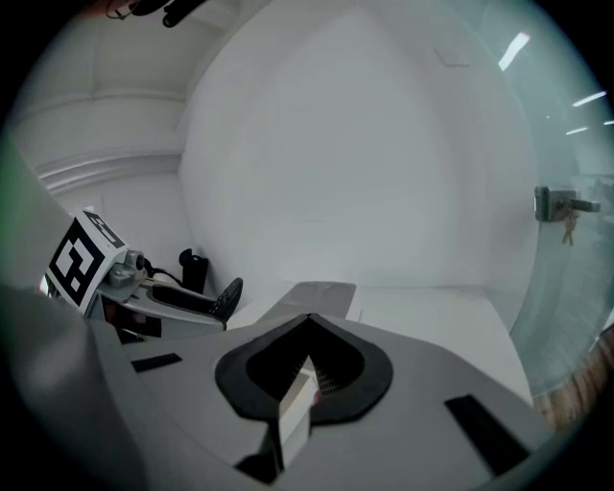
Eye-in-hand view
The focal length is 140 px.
the surface at (218,275) camera depth: 1.227m
range the surface at (218,275) to the surface at (270,317): 1.201m
farther item, the surface at (364,270) vs the surface at (432,313): the surface at (364,270)
point-to-point distance the surface at (432,313)–the surface at (181,239): 2.099m
depth at the surface at (181,239): 1.362m
depth to the surface at (242,252): 0.848m
camera depth of the surface at (270,317): 0.313m
